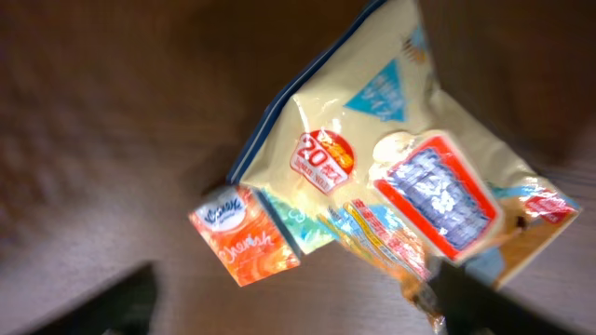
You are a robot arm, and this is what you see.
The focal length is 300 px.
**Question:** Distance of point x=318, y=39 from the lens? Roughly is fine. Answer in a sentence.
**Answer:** The distance between the camera and point x=318, y=39 comes out to 188 mm.

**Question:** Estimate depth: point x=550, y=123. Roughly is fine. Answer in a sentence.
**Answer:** The distance between the lens and point x=550, y=123 is 206 mm.

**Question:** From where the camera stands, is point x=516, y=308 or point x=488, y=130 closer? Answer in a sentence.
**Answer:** Of point x=516, y=308 and point x=488, y=130, the shallower in depth is point x=516, y=308.

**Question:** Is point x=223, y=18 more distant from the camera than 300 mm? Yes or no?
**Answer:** no

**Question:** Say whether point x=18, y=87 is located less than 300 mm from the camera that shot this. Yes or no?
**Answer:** yes

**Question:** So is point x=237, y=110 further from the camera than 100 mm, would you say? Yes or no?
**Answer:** yes

